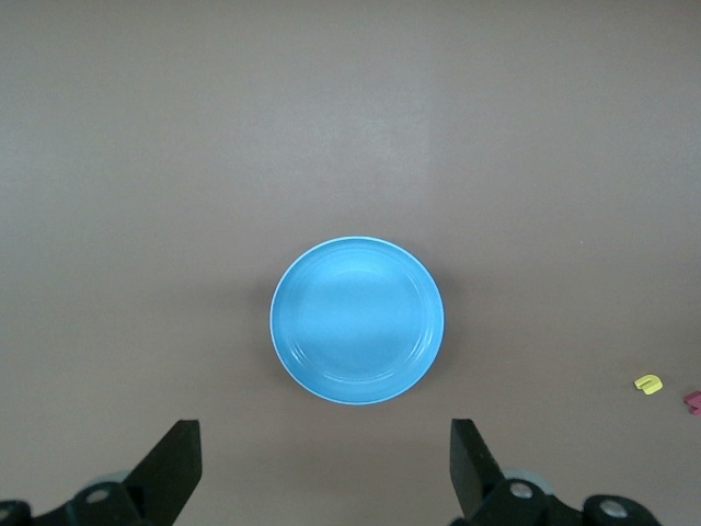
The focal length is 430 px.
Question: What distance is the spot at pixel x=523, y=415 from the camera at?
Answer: 52.6 cm, roughly.

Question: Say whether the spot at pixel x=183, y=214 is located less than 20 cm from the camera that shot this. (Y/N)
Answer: N.

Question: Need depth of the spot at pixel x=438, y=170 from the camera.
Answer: Roughly 48.2 cm.

